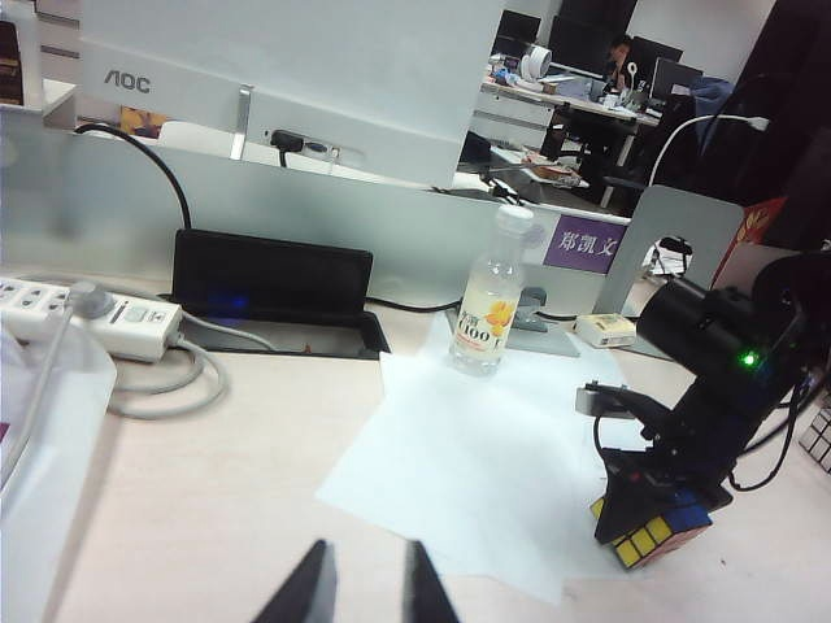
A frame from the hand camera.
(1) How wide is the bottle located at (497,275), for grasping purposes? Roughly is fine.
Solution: roughly 6 centimeters
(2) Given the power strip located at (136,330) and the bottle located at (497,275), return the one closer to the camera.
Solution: I'd say the power strip.
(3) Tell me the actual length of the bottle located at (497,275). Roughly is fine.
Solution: Somewhere around 20 centimeters.
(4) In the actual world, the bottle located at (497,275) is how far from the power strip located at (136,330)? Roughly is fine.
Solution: Straight line: 37 centimeters.
